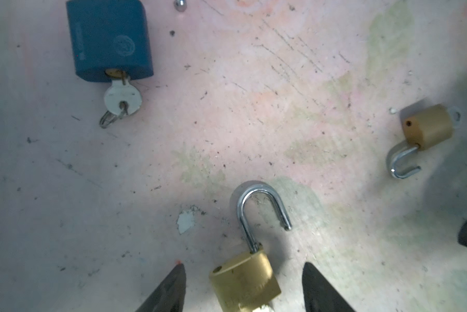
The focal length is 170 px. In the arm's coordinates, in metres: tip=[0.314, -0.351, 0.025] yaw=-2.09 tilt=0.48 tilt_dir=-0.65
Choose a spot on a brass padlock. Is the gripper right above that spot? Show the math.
Brass padlock: at (244, 281)
Going straight down, the gripper lands at: (240, 269)
Offset right in the picture ~ 0.002 m
Offset up in the picture ~ -0.006 m
Picture right, in the arm's axes = (cos(yaw), sin(yaw)) = (cos(-2.09), sin(-2.09)) = (-0.496, -0.868)
Picture up, in the arm's axes = (-sin(yaw), cos(yaw)) = (0.868, -0.496)
Move = offset right * picture right + offset up * picture up = 0.002 * (-0.496, -0.868) + (-0.006) * (0.868, -0.496) = (-0.006, 0.001) m
Target = tip + move = (0.314, -0.351) + (-0.006, 0.001) = (0.308, -0.350) m
Distance to move = sqrt((-0.006)**2 + 0.001**2) = 0.006 m
Lined up (within 0.02 m)? 0.006 < 0.02, so yes
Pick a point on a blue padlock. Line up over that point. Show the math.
Blue padlock: at (109, 40)
Going straight down, the gripper lands at: (240, 269)
Offset right in the picture ~ -0.067 m
Offset up in the picture ~ 0.114 m
Picture right, in the arm's axes = (cos(yaw), sin(yaw)) = (cos(-2.09), sin(-2.09)) = (-0.496, -0.868)
Picture up, in the arm's axes = (-sin(yaw), cos(yaw)) = (0.868, -0.496)
Move = offset right * picture right + offset up * picture up = -0.067 * (-0.496, -0.868) + 0.114 * (0.868, -0.496) = (0.132, 0.002) m
Target = tip + move = (0.314, -0.351) + (0.132, 0.002) = (0.446, -0.349) m
Distance to move = sqrt(0.132**2 + 0.002**2) = 0.132 m
Lined up to begin with (within 0.02 m)? 0.132 >= 0.02, so no
